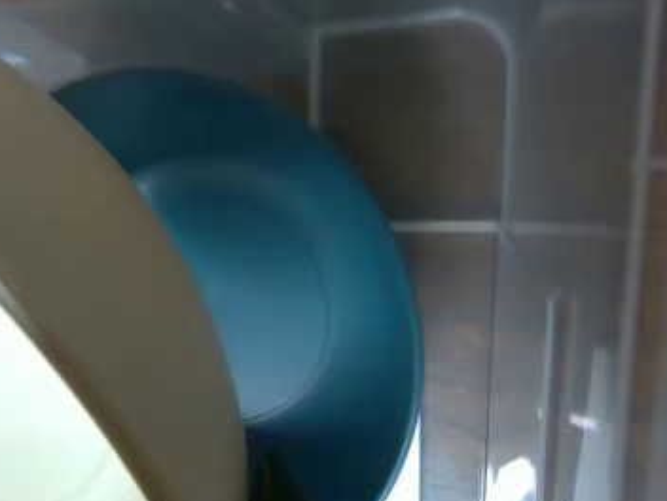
[request] distance camera point 311,251
[reply] 20.3 centimeters or so.
[request] What's the range from the camera to point 539,266?
[reply] That's 23.0 centimeters.
[request] What's the distance from my viewpoint to point 633,156?
[reply] It's roughly 22.1 centimeters from the lens.
[request] What's the distance to point 423,4 from the camera position?
[reply] Maybe 22.7 centimeters.
[request] How far would I have to move to get from point 78,50 to point 633,156 in a straight line?
[reply] Best guess: 21.4 centimeters.
[request] Between point 338,382 and point 78,50, which is nearer the lens?
[reply] Point 338,382 is closer.
[request] How far into the scene is point 499,154, counting from the camera?
[reply] I'd say 22.8 centimeters.
